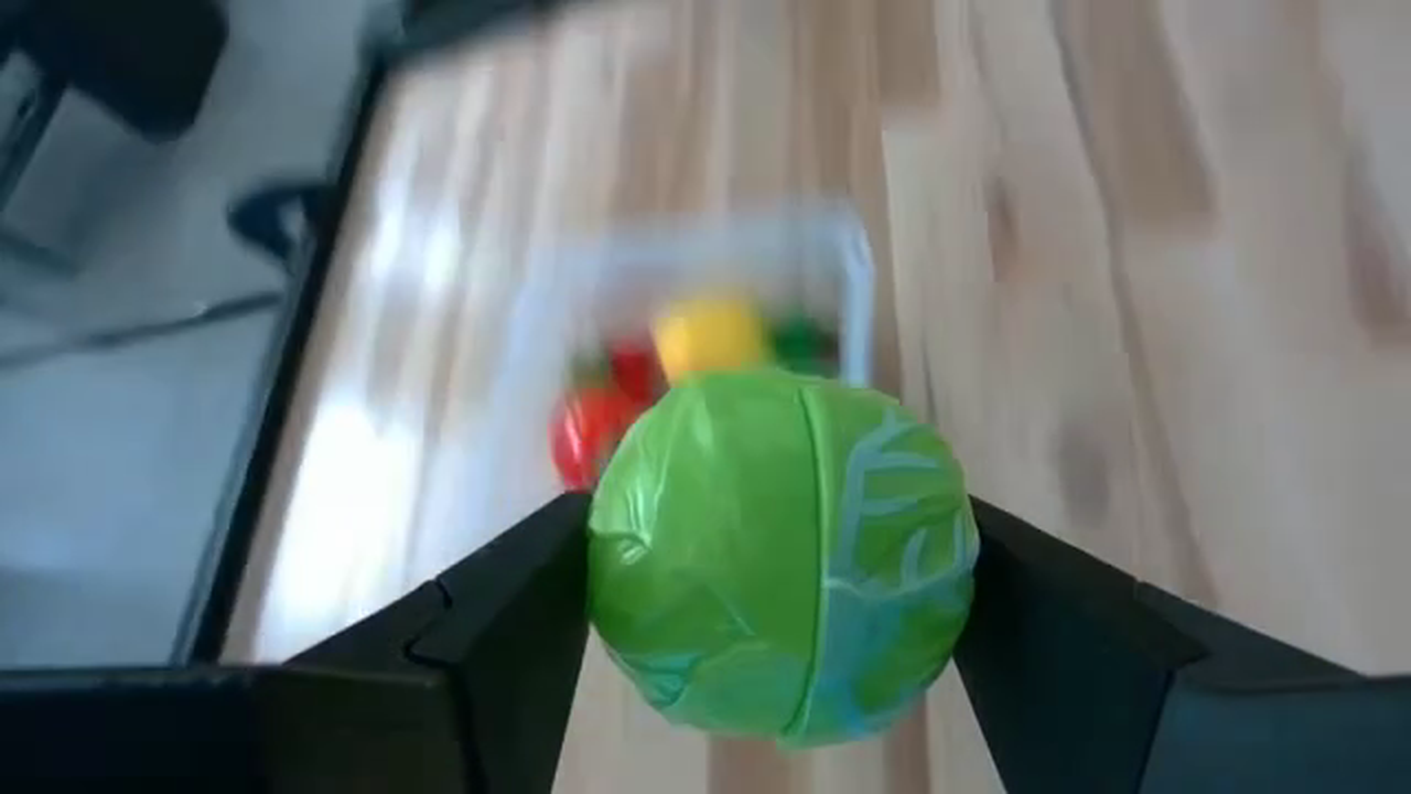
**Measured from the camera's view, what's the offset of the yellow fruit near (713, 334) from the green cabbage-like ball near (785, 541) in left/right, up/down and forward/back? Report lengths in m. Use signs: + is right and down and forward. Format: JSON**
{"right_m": -0.007, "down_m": -0.045, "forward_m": 0.225}

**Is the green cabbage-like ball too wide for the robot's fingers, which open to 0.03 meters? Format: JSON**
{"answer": true}

